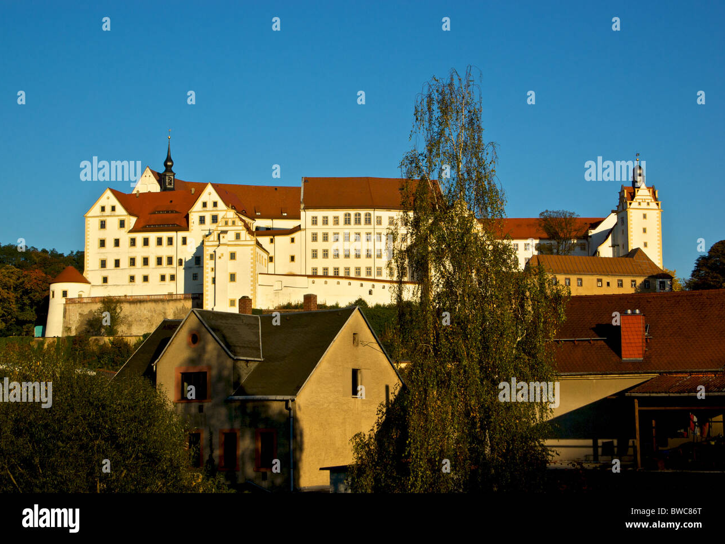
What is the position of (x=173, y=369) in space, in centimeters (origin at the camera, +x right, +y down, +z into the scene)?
(-648, 333, 2670)

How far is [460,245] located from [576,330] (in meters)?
14.7

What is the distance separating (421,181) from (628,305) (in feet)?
52.6

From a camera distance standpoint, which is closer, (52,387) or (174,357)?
(52,387)

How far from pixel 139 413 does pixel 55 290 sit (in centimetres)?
6174

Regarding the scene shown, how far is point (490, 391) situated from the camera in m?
18.0

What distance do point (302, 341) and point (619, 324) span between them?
12.6m

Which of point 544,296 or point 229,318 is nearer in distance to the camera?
point 544,296

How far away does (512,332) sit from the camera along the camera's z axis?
727 inches

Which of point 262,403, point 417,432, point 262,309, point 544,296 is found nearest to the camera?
point 417,432

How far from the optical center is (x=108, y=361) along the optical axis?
61.5m

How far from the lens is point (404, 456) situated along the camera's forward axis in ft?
58.5

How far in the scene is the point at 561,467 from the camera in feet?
83.7

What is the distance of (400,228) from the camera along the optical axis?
20.0m

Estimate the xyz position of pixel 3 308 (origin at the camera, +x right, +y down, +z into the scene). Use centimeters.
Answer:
(-3513, 357, 7610)

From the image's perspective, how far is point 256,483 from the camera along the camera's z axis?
23.9m

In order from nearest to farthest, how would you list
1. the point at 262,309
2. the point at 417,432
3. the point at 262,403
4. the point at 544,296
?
the point at 417,432
the point at 544,296
the point at 262,403
the point at 262,309

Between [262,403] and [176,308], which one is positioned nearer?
[262,403]

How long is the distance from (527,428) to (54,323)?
66.7 m

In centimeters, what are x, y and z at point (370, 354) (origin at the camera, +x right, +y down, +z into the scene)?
(31, 309, 2917)

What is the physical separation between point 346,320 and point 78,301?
5534cm

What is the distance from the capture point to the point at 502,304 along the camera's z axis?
60.7 ft

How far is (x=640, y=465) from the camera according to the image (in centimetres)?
2468
